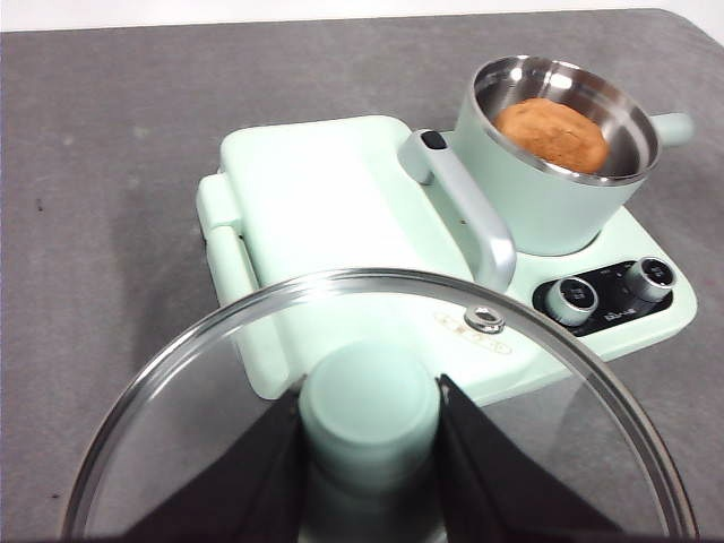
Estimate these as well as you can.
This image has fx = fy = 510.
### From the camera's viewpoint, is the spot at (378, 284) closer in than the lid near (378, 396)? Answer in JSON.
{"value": false}

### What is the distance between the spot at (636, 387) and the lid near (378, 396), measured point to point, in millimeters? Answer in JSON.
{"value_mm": 399}

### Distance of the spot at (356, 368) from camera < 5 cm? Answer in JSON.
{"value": false}

